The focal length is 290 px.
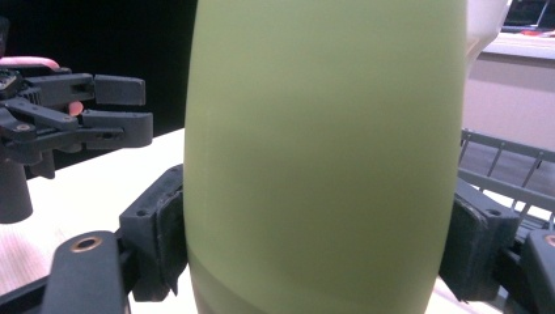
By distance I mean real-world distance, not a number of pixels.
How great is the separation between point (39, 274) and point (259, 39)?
11.70 inches

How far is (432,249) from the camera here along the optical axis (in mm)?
65

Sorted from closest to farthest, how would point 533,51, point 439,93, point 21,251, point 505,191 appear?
point 439,93 → point 505,191 → point 21,251 → point 533,51

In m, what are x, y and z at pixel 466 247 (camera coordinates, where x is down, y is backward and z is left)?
(0.023, -0.071, -0.048)

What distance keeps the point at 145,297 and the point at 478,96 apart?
1.56 metres

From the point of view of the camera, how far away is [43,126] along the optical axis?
0.517 feet

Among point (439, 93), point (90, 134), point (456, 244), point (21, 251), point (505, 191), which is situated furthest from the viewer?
point (21, 251)

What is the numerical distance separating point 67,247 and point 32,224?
1.018ft

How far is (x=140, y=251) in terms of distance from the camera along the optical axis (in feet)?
0.23

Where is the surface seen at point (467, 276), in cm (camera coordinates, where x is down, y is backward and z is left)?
(3.0, -7.1, -4.8)

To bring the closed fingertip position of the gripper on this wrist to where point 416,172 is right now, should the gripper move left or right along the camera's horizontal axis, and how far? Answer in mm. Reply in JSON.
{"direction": "right", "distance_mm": 19}

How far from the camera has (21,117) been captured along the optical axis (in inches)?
6.30

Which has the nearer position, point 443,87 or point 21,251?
point 443,87

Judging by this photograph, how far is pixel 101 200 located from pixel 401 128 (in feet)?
1.18

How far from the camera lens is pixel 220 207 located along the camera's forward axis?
63 millimetres

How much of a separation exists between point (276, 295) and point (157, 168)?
0.37 m

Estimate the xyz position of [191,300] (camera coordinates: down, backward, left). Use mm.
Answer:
(114, -224, 67)

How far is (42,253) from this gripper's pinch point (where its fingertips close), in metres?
0.28

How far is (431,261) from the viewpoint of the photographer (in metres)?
0.07

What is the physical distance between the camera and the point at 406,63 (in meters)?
0.05

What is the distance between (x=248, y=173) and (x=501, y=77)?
1.53 m

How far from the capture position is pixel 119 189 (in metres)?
0.35

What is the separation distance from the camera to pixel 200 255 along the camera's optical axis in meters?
0.07

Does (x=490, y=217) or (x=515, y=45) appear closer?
(x=490, y=217)

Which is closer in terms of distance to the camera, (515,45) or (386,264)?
(386,264)

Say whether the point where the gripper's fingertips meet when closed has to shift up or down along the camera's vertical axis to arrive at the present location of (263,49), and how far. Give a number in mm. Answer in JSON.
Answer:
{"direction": "up", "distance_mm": 26}

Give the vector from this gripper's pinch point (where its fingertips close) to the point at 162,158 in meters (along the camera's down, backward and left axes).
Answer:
(-0.003, -0.305, 0.176)
